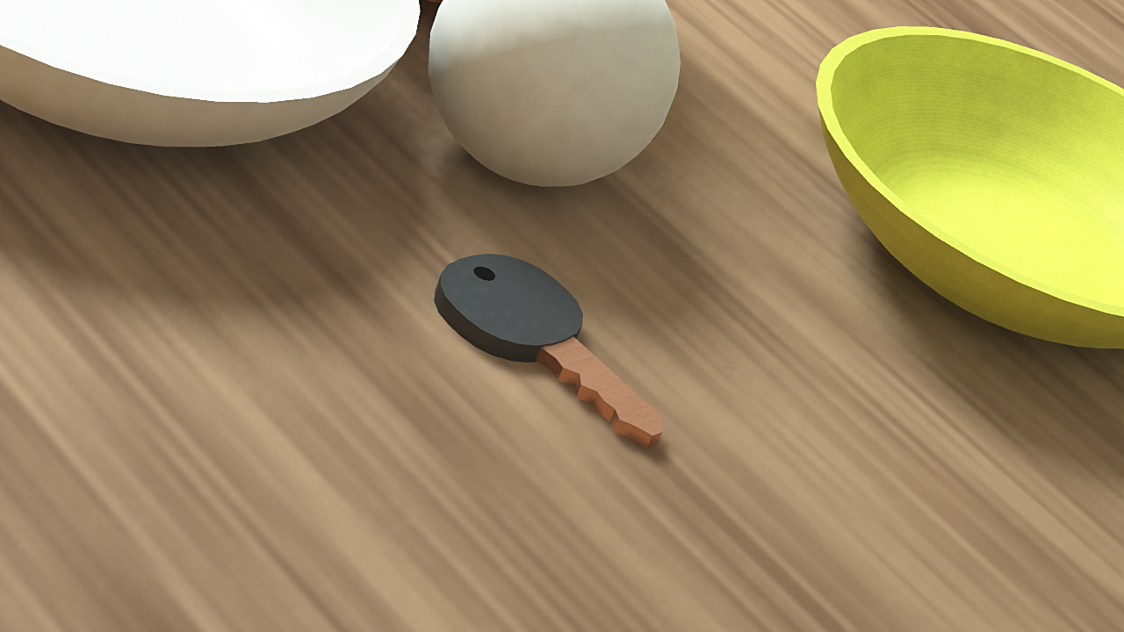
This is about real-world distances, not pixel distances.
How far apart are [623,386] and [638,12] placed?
0.230 ft

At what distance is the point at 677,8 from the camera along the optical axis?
1.879ft

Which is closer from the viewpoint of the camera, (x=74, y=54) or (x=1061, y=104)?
(x=74, y=54)

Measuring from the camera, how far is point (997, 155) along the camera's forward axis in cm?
55.1

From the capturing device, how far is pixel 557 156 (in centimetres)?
47.2

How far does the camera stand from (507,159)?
47.6 centimetres

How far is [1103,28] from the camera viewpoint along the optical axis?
0.638 meters

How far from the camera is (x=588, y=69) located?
464 mm

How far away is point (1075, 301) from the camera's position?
47.5cm

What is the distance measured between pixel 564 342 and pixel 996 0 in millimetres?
222

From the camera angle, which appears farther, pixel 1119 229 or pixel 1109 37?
pixel 1109 37

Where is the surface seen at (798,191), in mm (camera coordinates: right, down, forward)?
(47, -25, 525)

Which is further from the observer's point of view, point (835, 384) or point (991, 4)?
point (991, 4)

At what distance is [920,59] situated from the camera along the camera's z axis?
0.545m

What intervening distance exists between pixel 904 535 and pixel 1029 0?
23.1 cm

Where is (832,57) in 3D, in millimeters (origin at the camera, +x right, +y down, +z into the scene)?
(53, -51, 522)

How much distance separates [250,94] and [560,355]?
0.221 ft
